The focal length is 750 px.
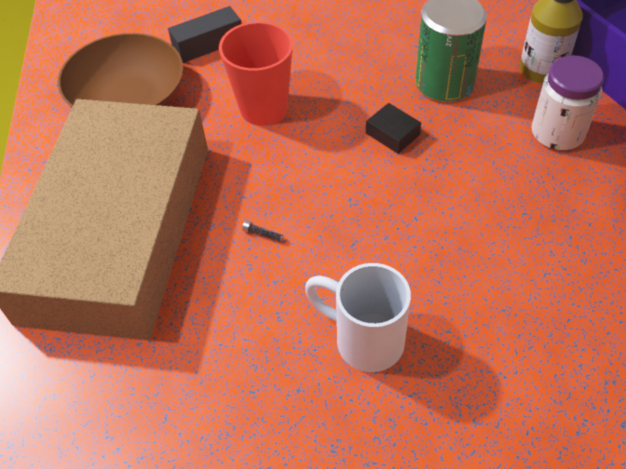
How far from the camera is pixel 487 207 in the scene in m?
0.818

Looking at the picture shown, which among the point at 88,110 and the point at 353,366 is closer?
the point at 353,366

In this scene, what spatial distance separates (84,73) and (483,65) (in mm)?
500

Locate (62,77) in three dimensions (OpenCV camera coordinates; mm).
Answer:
(-298, -188, 913)

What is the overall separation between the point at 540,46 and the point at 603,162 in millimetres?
159

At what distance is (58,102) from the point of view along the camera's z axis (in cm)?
94.0

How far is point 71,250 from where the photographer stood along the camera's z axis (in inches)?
28.47

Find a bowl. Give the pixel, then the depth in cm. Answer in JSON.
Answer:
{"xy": [122, 71], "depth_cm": 96.1}

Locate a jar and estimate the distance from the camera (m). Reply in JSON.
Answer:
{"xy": [567, 102], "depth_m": 0.801}

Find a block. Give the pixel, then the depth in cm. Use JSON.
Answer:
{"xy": [202, 33], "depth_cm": 95.6}

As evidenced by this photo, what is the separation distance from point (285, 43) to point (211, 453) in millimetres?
459

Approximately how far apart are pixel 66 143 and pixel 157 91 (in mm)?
170

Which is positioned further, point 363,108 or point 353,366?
point 363,108

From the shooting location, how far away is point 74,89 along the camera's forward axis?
0.925m

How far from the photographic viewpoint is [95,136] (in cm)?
81.1

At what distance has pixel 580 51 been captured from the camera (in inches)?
36.25

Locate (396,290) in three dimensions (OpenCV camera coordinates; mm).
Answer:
(76, 52, 688)

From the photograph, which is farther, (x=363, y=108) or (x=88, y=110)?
(x=363, y=108)

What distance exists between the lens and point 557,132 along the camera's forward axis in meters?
0.837

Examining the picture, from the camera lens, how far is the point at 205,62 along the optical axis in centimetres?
97.4
